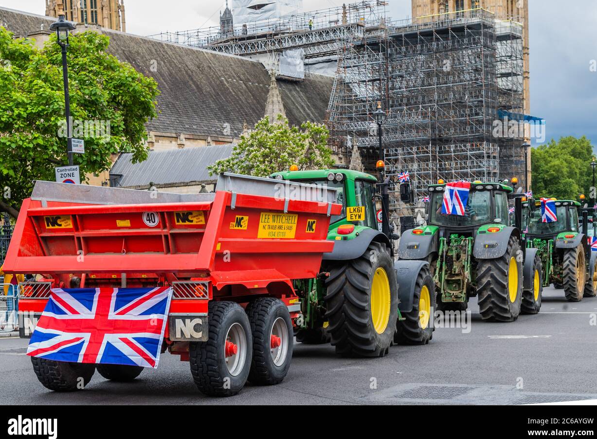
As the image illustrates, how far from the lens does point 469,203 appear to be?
18.5 meters

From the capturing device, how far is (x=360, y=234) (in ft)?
40.3

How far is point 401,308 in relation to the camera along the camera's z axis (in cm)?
1343

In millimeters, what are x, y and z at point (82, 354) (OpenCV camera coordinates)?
(-2154, 1350, 9081)

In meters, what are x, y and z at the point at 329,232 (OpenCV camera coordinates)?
(0.44, 0.18, 12.83)

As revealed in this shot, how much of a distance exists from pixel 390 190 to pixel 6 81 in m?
43.0

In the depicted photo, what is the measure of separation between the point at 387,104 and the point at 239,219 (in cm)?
5992

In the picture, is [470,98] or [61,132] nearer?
[61,132]

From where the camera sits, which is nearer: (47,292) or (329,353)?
(47,292)

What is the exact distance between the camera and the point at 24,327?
979cm

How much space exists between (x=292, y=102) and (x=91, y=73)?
44457mm

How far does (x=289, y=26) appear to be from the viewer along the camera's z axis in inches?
3110

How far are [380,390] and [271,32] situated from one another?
7074 cm

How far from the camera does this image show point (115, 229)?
9.26 metres

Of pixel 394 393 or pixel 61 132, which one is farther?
pixel 61 132

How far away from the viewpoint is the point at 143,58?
2456 inches

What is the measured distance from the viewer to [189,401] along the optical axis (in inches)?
351

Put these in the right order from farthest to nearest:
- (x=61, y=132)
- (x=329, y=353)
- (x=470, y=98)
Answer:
1. (x=470, y=98)
2. (x=61, y=132)
3. (x=329, y=353)

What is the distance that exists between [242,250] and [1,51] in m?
23.0

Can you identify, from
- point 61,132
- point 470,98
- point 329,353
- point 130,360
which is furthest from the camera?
point 470,98

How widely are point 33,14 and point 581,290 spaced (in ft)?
157

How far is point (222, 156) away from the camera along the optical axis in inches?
2053

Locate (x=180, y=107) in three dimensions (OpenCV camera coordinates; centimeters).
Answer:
(-801, -761, 6180)
